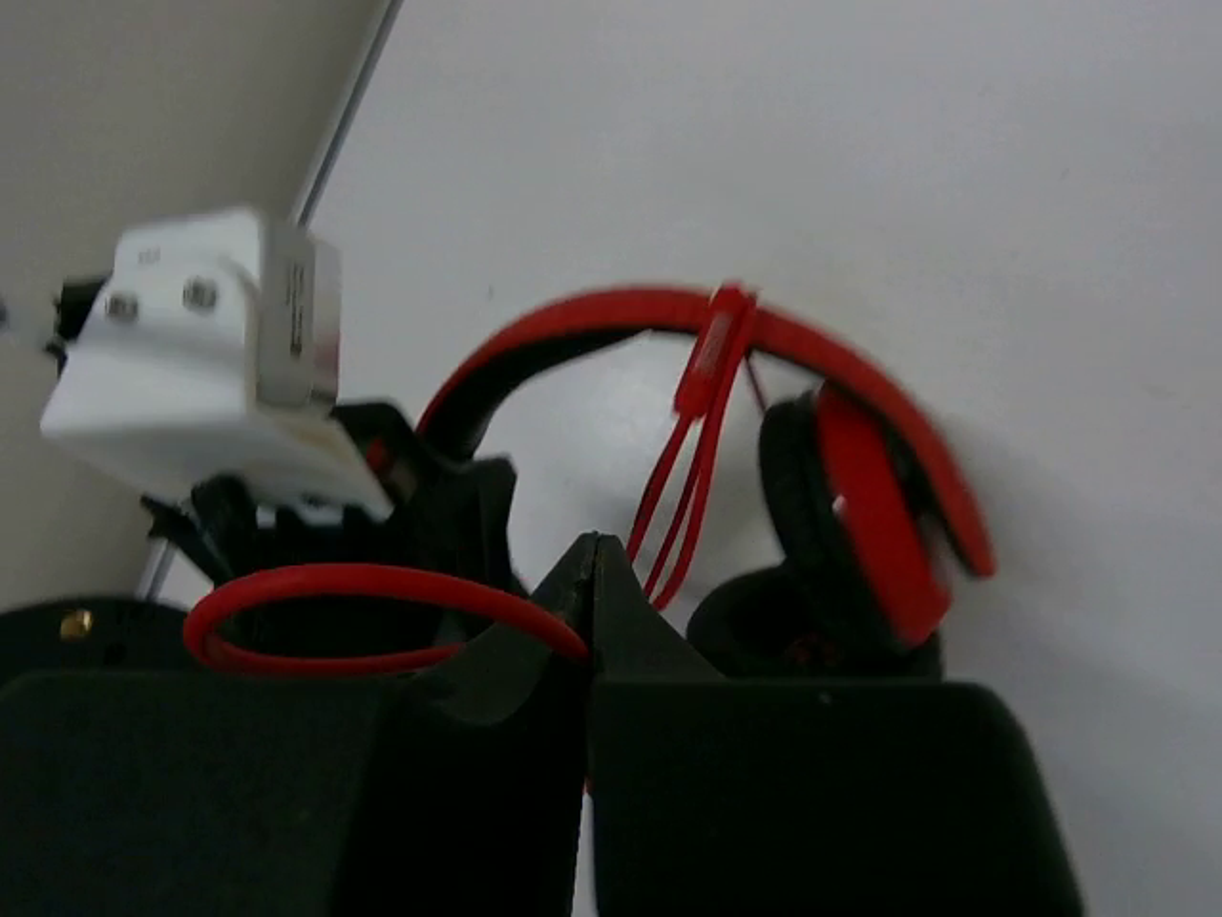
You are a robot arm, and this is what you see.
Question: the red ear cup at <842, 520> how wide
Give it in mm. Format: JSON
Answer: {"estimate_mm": 41}

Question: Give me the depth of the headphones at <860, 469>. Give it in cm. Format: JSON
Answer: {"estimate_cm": 24}

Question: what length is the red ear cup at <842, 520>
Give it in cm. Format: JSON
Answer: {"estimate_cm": 9}

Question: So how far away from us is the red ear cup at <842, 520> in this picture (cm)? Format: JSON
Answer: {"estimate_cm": 24}

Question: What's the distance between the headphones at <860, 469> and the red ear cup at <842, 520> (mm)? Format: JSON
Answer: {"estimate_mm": 17}

